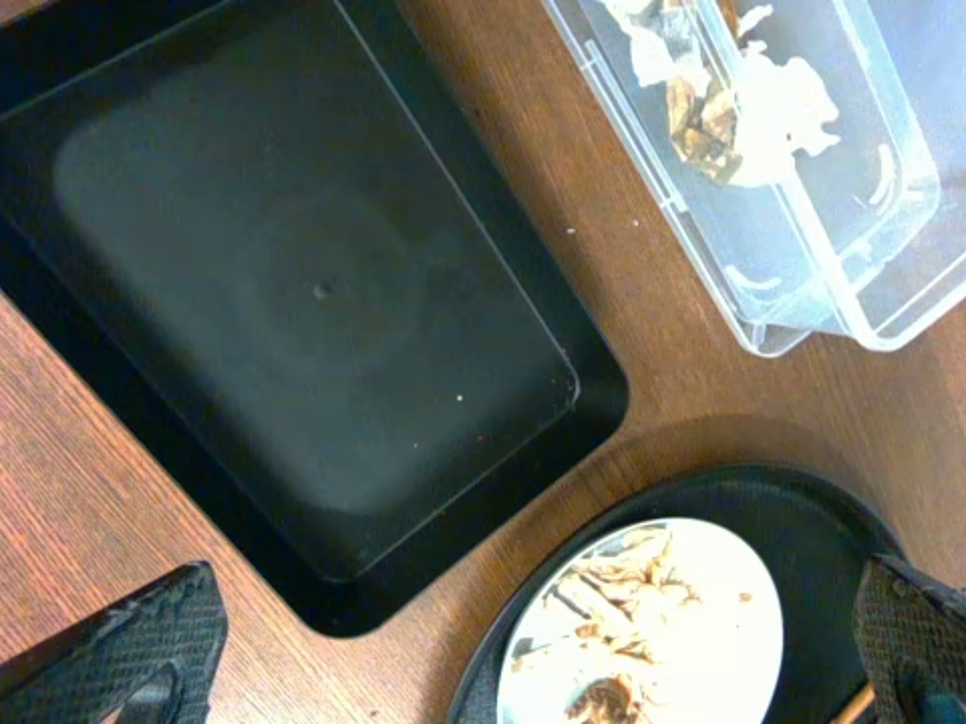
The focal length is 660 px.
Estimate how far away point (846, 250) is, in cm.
41.8
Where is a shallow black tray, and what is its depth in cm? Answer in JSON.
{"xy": [202, 167], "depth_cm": 28.0}
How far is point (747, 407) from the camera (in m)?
0.405
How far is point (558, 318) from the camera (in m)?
0.340
